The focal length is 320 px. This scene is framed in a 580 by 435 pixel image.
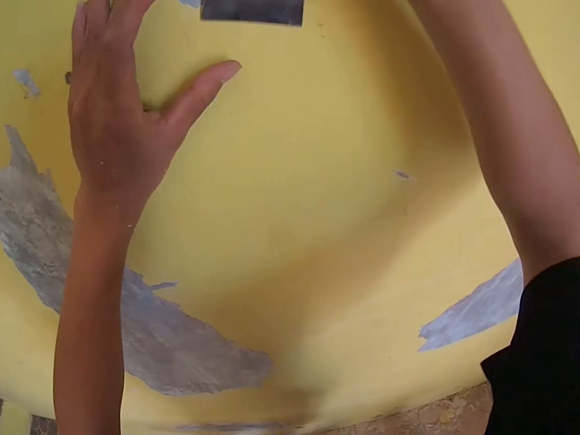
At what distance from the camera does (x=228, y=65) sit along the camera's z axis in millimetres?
170

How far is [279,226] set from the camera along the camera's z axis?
0.940 feet

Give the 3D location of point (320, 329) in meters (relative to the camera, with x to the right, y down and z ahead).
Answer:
(0.045, 0.162, 0.443)

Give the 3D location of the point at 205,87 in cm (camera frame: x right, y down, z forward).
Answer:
(-4.9, -7.6, 17.1)

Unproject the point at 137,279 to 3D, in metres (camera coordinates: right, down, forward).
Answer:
(-0.170, 0.070, 0.323)

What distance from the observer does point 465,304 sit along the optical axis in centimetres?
49.9

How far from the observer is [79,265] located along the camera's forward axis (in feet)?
0.636

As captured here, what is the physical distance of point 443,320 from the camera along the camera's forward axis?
1.728 feet

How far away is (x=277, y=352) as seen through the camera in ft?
1.617

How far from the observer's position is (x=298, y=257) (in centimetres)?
31.7

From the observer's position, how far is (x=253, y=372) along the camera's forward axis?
1.811ft

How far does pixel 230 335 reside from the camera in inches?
17.02
